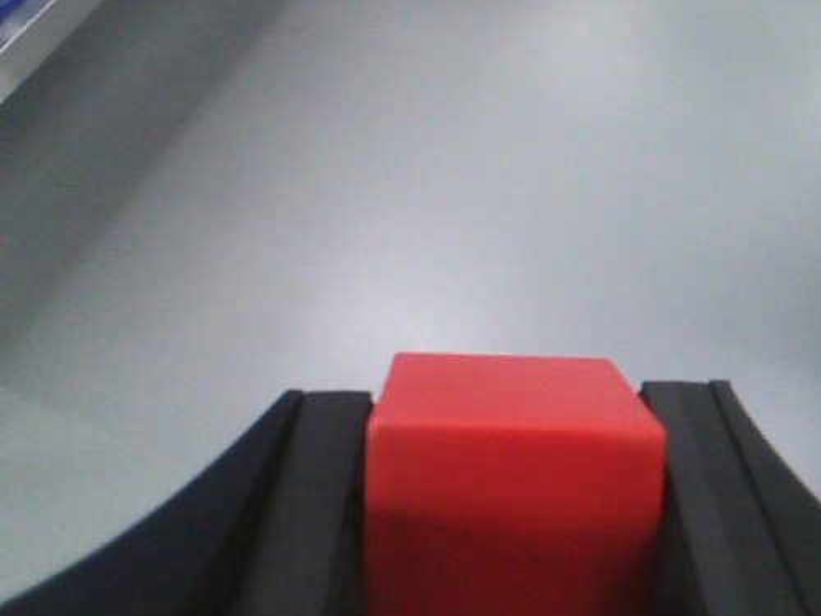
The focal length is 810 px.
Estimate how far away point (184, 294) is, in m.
1.25
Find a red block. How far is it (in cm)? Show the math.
Location: (516, 468)
Opposite edges: (366, 510), (660, 510)
Size in pixels = 660 - 366 = 294 px
Actual size ≈ 3.4 cm
Distance from the camera = focal length × actual size / size in pixels = 810 × 3.4 / 294 = 9.4 cm
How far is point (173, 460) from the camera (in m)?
1.10
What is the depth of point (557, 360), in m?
0.12
